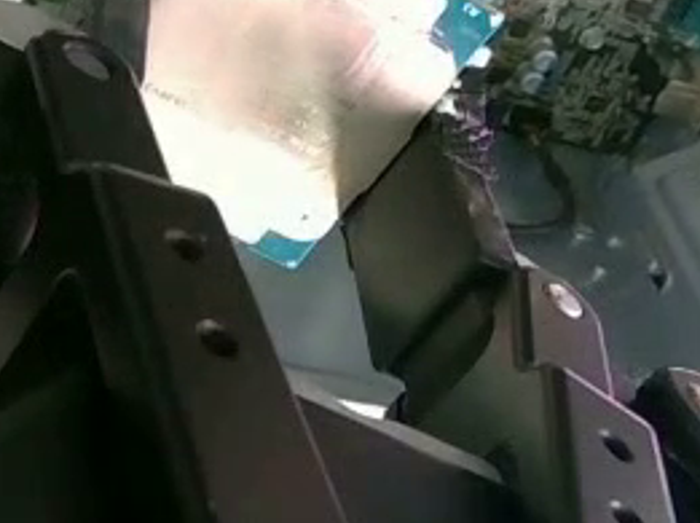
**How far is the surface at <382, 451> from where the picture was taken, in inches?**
About 3.5 inches.

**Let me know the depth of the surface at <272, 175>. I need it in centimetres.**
About 15.3 centimetres.

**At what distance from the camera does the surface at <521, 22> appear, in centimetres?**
About 35.2 centimetres.

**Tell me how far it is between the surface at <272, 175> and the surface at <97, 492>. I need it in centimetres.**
About 8.6 centimetres.

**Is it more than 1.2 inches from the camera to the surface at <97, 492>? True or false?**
True.

